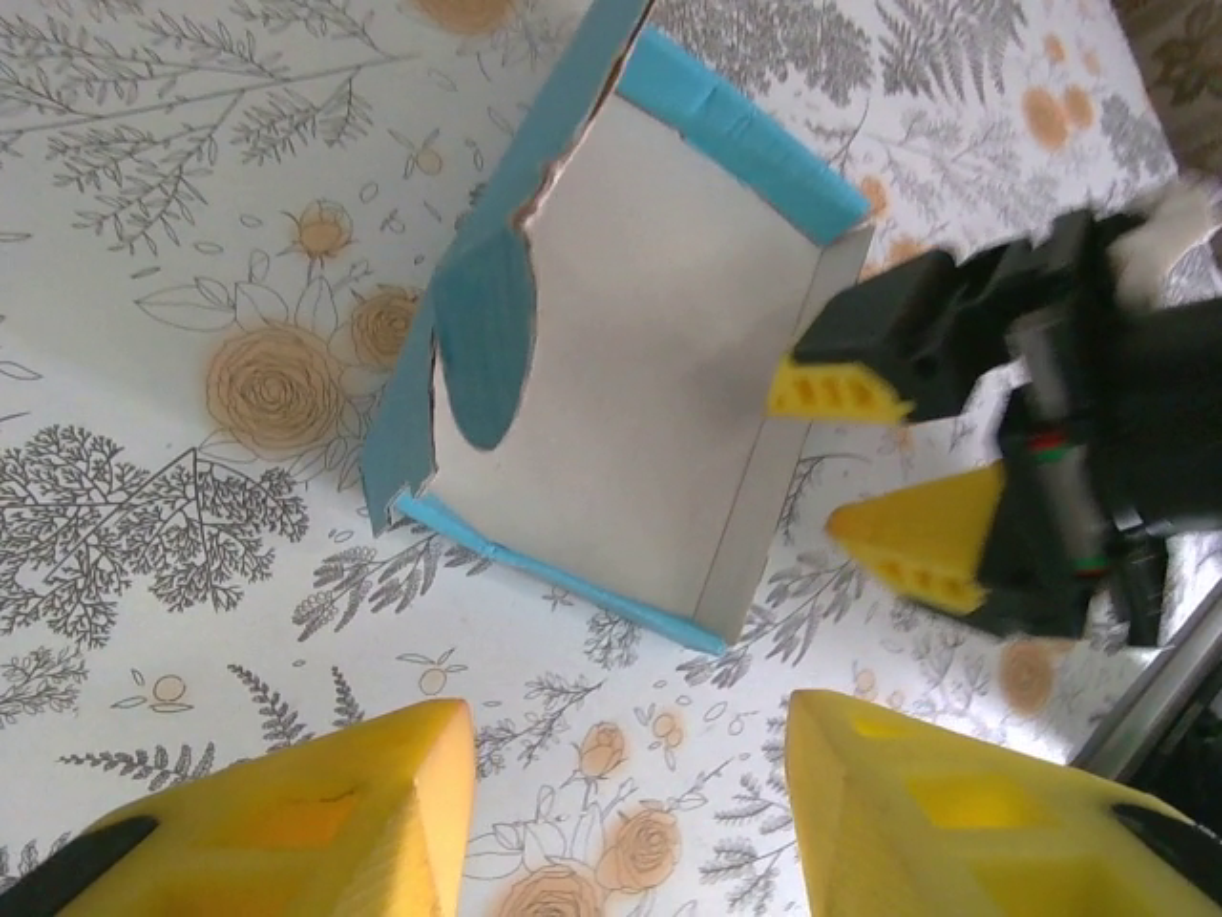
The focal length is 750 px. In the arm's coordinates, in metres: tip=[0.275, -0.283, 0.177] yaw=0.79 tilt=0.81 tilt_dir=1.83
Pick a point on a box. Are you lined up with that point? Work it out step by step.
Box: at (631, 363)
Where the gripper would land if lowered vertically: (391, 672)
Offset right in the image ≈ 0.084 m
Offset up in the image ≈ 0.113 m
Image right, in the arm's axes = (cos(yaw), sin(yaw)) = (cos(0.79), sin(0.79)) = (0.704, 0.710)
Image up, in the arm's axes = (-sin(yaw), cos(yaw)) = (-0.710, 0.704)
Move = offset right × image right + offset up × image up = 0.084 × (0.704, 0.710) + 0.113 × (-0.710, 0.704) = (-0.021, 0.139) m
New position = tip + move = (0.275, -0.283) + (-0.021, 0.139) = (0.254, -0.144) m
Length of the move = √((-0.021)² + 0.139²) = 0.141 m
Lined up (within 0.02 m)? 0.141 ≥ 0.02, so no
